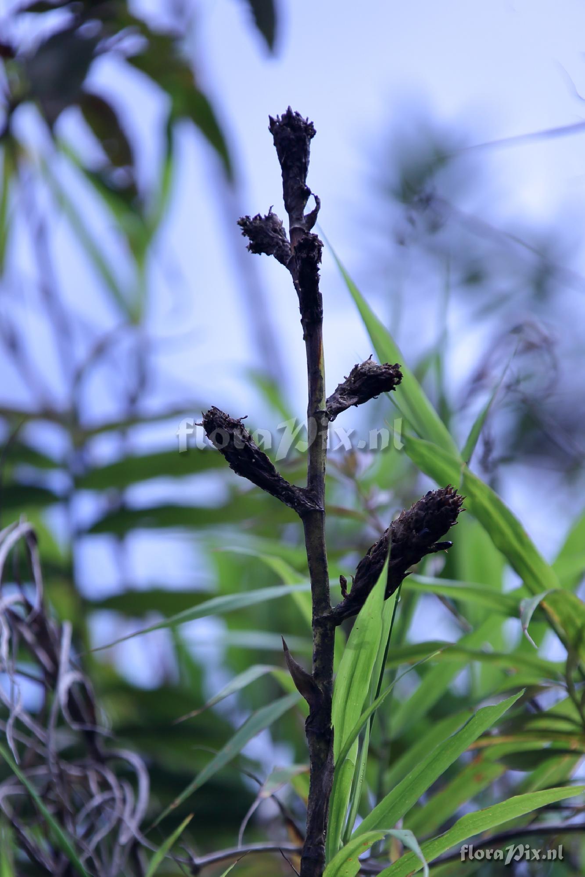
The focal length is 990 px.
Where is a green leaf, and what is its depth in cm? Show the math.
Position in the image: (352, 700)
Edge pixels: (328, 858), (386, 561)
Apparent size = sqrt((386 - 328)**2 + (858 - 561)**2) = 303 px
Physical size ~ 15.0 cm
Depth = focal length * physical size / apparent size = 990 * 15.0 / 303 = 49.0 cm
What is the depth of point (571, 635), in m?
0.665
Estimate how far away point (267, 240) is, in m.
0.466
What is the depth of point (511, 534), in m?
0.677
